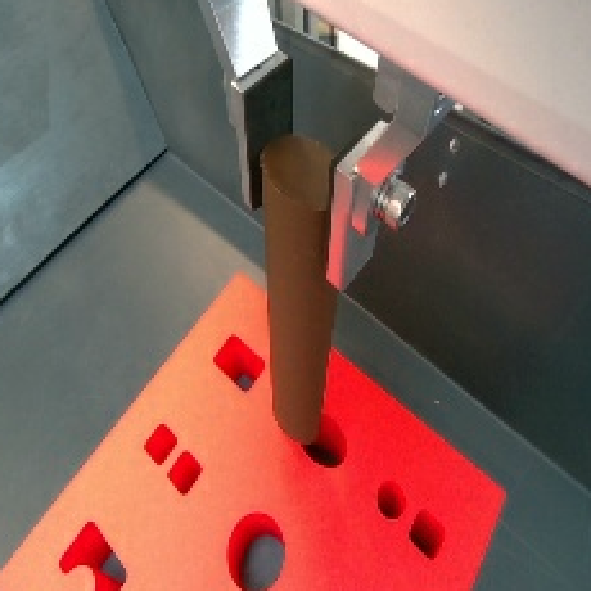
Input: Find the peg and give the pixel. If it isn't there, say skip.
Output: (x=291, y=312)
